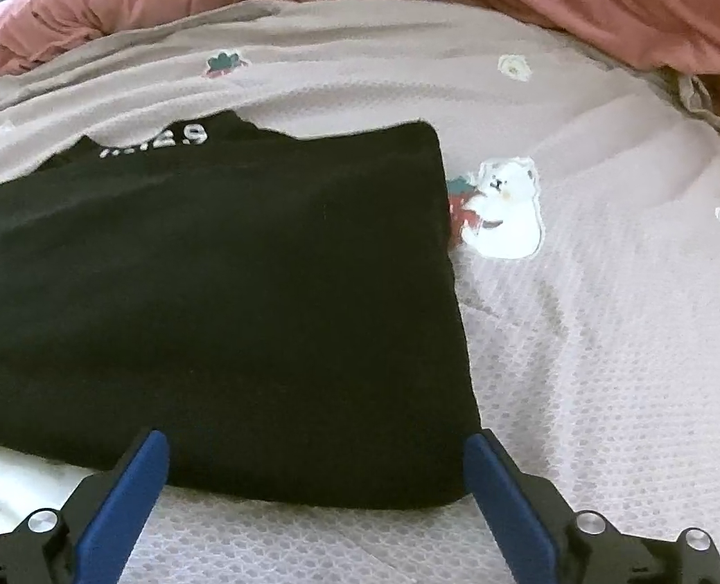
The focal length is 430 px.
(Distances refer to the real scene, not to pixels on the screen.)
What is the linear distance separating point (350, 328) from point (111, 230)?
14.2 centimetres

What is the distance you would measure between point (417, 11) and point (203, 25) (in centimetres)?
25.3

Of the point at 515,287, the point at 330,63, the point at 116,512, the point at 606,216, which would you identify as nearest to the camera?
the point at 116,512

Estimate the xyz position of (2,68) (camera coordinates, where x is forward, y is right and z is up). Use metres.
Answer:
(0.414, -0.537, 0.370)

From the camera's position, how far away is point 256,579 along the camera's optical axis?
0.110 meters

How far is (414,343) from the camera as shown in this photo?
156mm

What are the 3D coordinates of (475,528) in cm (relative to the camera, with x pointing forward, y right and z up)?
(12.3, 4.1, -7.8)

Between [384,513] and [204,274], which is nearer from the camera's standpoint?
[384,513]

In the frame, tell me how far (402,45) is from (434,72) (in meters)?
0.069

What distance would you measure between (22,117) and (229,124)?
354 mm

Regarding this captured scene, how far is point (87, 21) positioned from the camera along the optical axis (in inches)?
15.59

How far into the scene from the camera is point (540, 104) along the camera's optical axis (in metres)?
0.311

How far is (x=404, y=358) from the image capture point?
153 millimetres

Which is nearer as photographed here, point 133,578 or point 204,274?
point 133,578

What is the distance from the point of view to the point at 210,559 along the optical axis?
11.4 centimetres

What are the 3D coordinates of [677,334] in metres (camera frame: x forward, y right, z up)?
(0.170, 0.162, -0.018)

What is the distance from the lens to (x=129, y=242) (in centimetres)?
19.2

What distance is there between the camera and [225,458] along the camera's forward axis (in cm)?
12.9

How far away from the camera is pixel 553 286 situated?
196mm

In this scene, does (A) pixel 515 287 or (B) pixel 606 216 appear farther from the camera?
(B) pixel 606 216

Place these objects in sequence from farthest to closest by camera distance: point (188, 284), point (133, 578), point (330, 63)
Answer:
point (330, 63) > point (188, 284) > point (133, 578)

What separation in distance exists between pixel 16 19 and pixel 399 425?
71.0 cm

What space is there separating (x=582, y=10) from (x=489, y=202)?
34.3 centimetres
